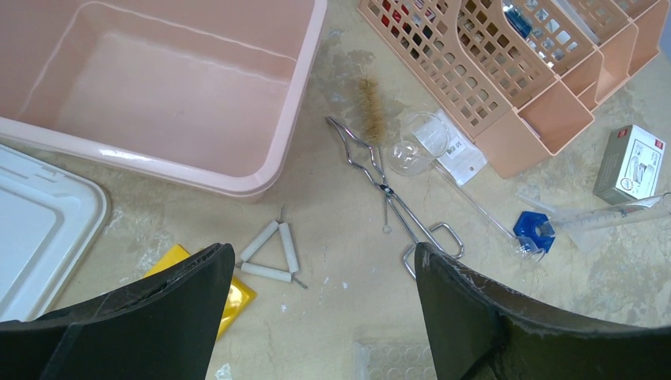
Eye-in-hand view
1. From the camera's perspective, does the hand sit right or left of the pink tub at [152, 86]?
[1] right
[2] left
1
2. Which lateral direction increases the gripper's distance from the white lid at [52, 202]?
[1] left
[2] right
2
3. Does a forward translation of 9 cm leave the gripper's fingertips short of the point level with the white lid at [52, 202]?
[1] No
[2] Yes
2
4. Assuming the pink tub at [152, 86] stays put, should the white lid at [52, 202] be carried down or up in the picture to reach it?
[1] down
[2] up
2
